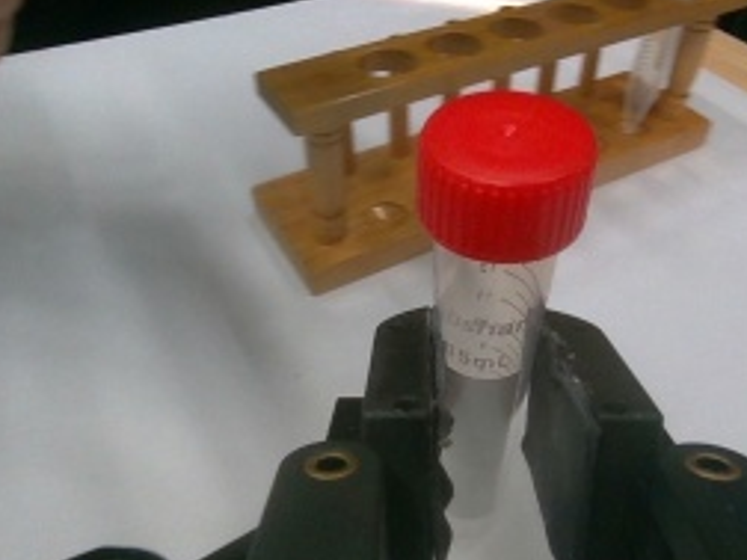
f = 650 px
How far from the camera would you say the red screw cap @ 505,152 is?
Approximately 2.3 inches

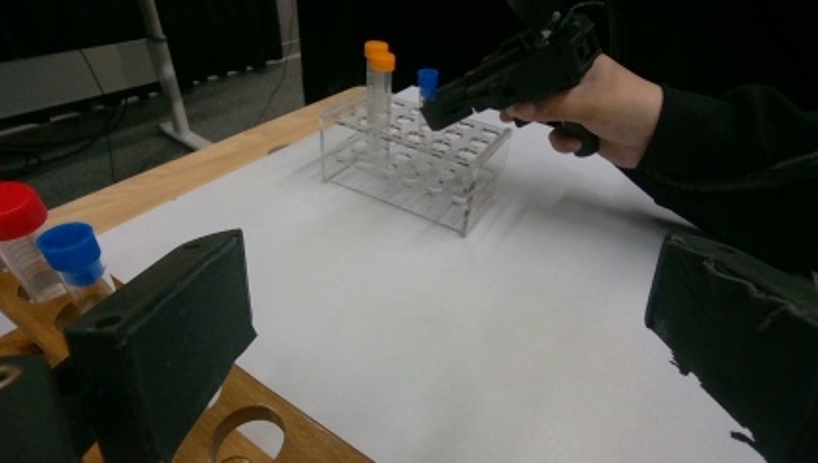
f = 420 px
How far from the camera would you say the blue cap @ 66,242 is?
Approximately 5.9 inches

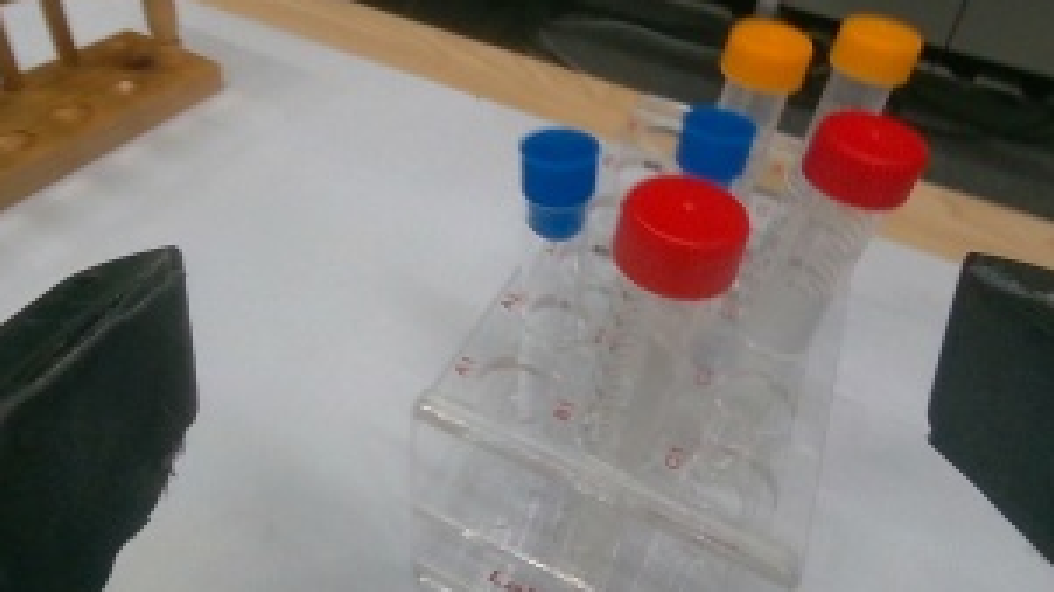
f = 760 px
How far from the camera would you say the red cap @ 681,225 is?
Approximately 4.7 inches

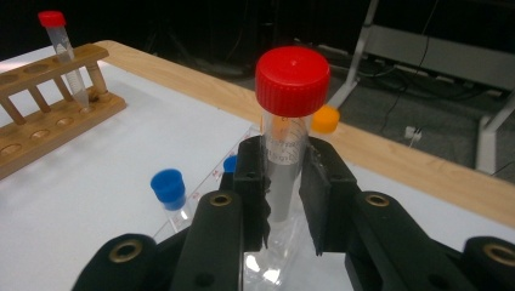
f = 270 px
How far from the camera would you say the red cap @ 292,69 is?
Approximately 2.3 inches

